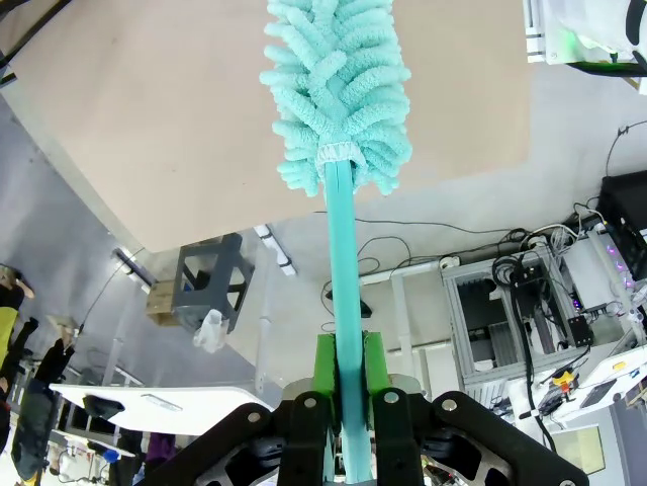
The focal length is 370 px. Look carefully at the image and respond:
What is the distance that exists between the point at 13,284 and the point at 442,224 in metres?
3.23

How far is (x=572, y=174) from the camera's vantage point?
1427 mm

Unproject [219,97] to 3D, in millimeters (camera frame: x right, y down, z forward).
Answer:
(-122, -170, 375)

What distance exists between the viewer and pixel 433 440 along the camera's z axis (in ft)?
0.31

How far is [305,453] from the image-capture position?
8.3 centimetres

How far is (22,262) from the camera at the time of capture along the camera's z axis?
2048mm

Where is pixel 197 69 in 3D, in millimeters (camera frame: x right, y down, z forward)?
(-142, -195, 348)

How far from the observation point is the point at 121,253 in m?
1.94

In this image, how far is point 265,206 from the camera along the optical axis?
0.50 metres

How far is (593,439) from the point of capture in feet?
5.59

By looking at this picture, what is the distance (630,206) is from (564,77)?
73.1 centimetres

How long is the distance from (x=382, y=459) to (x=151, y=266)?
2.23 meters

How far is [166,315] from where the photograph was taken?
207.5 centimetres

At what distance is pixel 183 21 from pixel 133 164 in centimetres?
21.0

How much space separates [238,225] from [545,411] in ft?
6.32

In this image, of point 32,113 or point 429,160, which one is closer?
point 429,160

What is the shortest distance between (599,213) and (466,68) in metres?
1.77

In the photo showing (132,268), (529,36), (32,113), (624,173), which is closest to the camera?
(529,36)

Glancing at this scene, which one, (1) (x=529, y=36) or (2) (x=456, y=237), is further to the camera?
(2) (x=456, y=237)

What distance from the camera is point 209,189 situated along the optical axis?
0.47 m

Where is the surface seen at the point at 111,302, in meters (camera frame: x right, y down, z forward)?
(-1.608, 0.387, 2.376)

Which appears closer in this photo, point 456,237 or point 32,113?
point 32,113

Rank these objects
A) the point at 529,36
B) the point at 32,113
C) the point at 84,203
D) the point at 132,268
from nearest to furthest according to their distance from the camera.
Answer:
the point at 529,36, the point at 32,113, the point at 84,203, the point at 132,268
